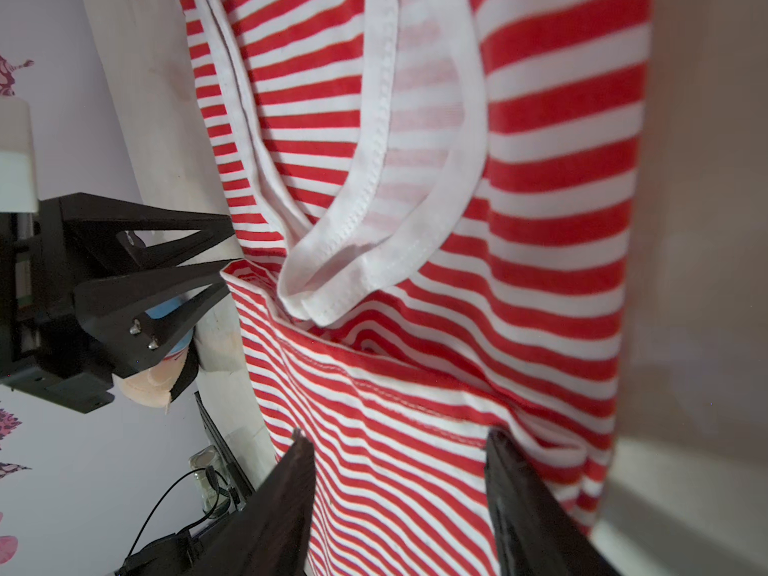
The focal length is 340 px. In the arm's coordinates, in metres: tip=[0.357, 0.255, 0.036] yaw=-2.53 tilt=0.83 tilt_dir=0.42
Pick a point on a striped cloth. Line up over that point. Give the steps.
Striped cloth: at (484, 342)
Where the gripper would land: (437, 431)
Error right in the image: about 0.009 m
Error up in the image: about 0.030 m
Image right, in the arm's axes = (cos(yaw), sin(yaw)) = (cos(-2.53), sin(-2.53)) = (-0.819, -0.574)
Image up, in the arm's axes = (-sin(yaw), cos(yaw)) = (0.574, -0.819)
Move = error right * image right + error up * image up = 0.009 * (-0.819, -0.574) + 0.030 * (0.574, -0.819) = (0.010, -0.030) m
Target = tip + move = (0.357, 0.255) + (0.010, -0.030) = (0.367, 0.225) m
Distance to move = sqrt(0.010^2 + (-0.030)^2) = 0.032 m
Lined up before the move (within 0.02 m)? 0.032 >= 0.02, so no
